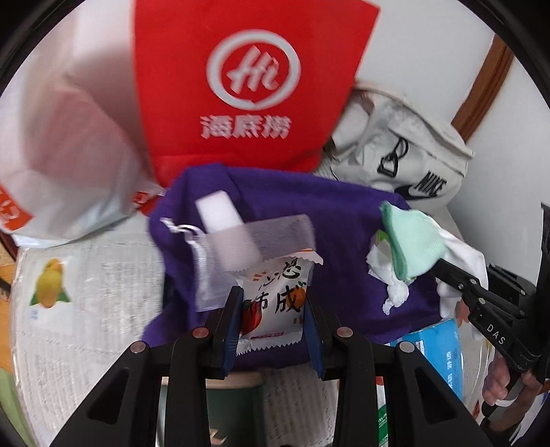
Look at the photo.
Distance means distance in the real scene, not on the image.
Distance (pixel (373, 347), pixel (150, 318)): 19.1 centimetres
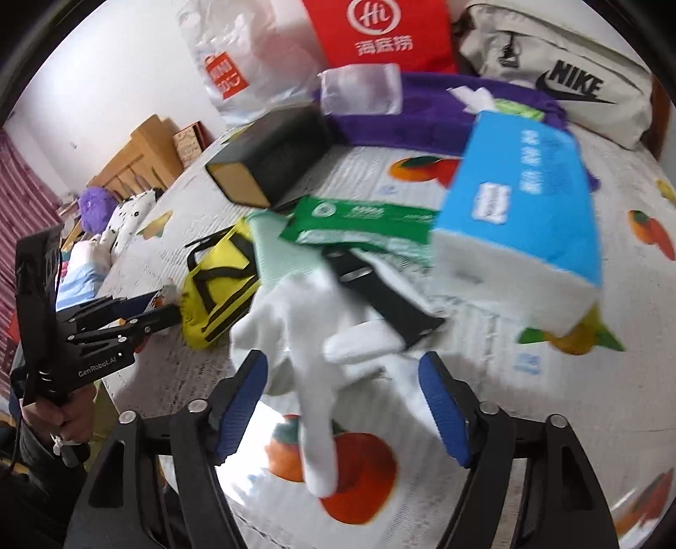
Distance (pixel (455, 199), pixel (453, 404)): 9.0 centimetres
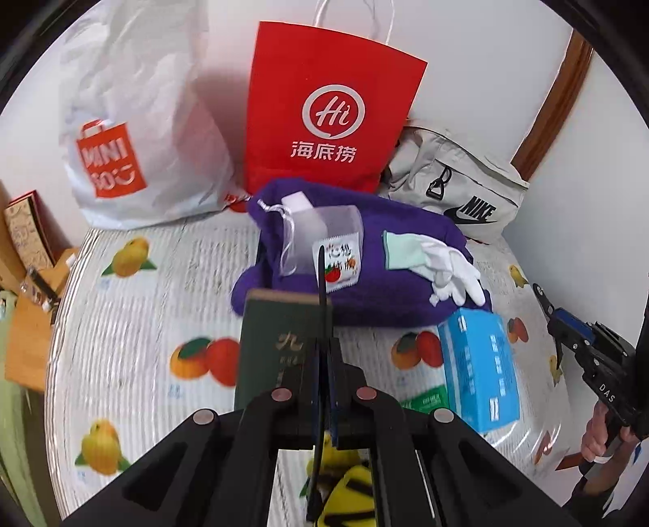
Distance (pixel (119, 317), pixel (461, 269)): 43.0 centimetres
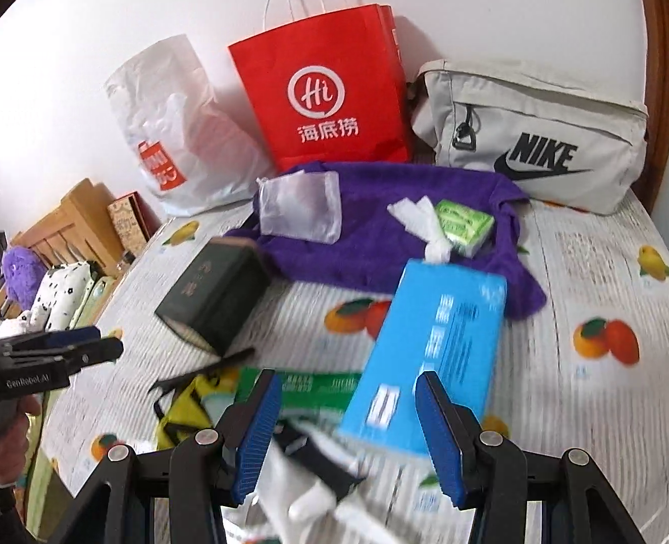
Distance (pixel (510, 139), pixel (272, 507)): 45.6 centimetres
